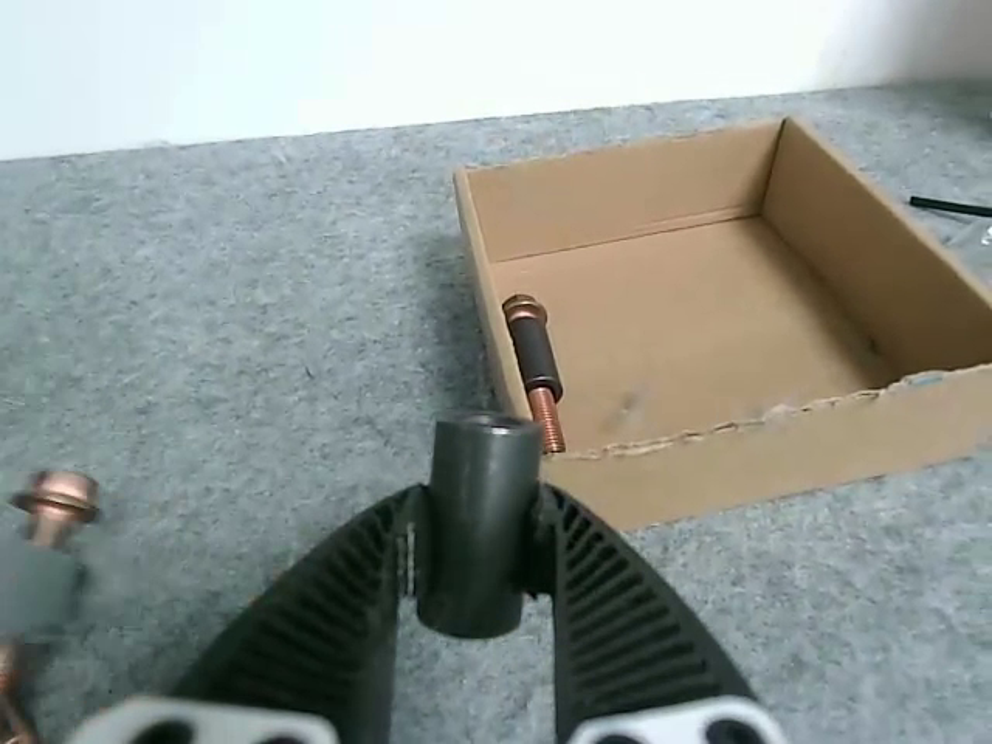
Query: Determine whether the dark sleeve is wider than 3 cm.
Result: No
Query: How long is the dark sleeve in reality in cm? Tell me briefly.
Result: Physically, the dark sleeve is about 3.6 cm in length.
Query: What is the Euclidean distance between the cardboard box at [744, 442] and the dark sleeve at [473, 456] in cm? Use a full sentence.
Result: Going straight from the cardboard box to the dark sleeve covers 11.7 cm.
